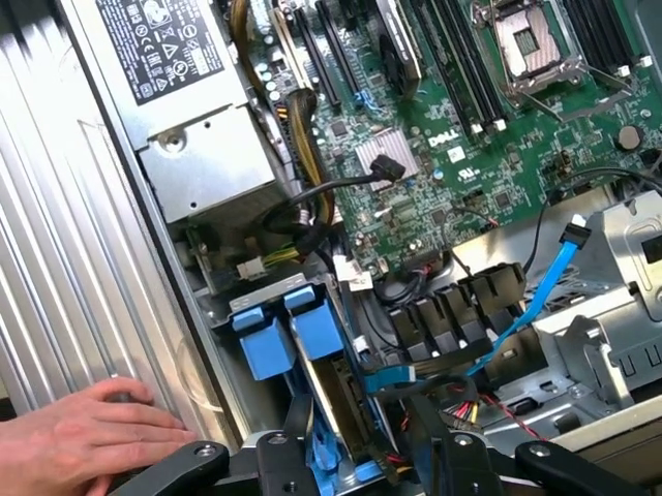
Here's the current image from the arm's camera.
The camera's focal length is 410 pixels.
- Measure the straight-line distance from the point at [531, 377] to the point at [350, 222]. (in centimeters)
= 19
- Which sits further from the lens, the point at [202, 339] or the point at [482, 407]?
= point at [482, 407]
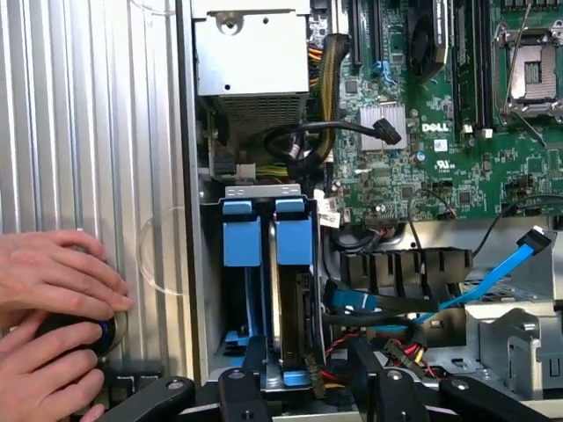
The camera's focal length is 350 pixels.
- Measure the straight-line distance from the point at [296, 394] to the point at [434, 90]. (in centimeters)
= 31
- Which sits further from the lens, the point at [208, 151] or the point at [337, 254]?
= point at [337, 254]
